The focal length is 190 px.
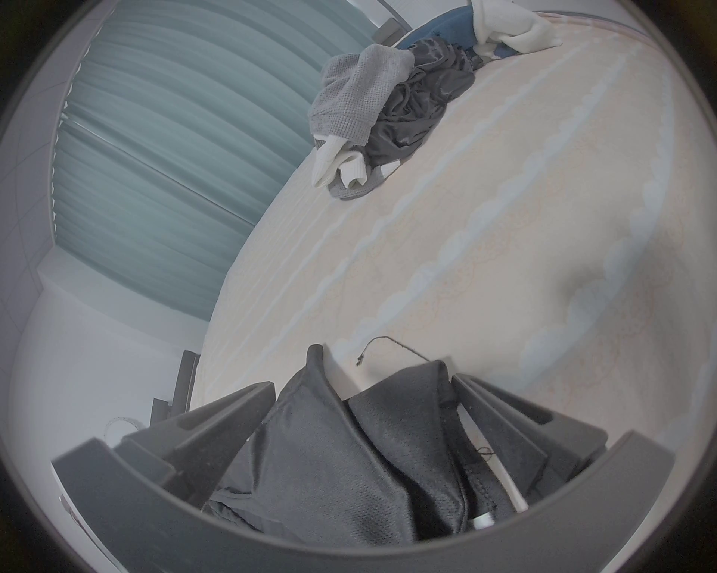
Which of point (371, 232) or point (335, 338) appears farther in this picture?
point (371, 232)

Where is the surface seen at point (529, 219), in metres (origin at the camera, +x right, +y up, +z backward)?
(0.096, 0.038, -0.083)

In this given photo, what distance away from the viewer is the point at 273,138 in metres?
1.033

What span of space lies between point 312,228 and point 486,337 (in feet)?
0.946

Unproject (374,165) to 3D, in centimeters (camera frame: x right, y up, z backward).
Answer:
(1.9, 14.1, -20.4)

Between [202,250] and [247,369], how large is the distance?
177.8cm

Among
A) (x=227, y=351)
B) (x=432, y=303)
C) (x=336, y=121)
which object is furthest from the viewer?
(x=227, y=351)

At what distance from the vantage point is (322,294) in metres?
0.200

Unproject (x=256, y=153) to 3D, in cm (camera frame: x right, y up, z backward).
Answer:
(-69.7, 91.5, -106.8)

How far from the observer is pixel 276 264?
0.376 m

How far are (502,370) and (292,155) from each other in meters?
1.524

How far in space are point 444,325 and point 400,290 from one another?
0.041 metres

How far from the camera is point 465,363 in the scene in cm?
8.4

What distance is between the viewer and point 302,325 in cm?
20.3

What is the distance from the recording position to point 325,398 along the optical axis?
11.7 centimetres

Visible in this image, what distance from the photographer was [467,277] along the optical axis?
0.100m

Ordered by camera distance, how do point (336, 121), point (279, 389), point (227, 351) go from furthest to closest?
point (227, 351) > point (279, 389) > point (336, 121)

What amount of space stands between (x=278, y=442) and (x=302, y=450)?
43mm

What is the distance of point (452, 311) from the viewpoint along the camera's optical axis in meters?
0.100

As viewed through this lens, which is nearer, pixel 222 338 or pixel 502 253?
pixel 502 253

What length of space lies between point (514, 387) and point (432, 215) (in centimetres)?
12.3

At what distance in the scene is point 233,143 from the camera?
972mm

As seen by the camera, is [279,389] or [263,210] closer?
[279,389]
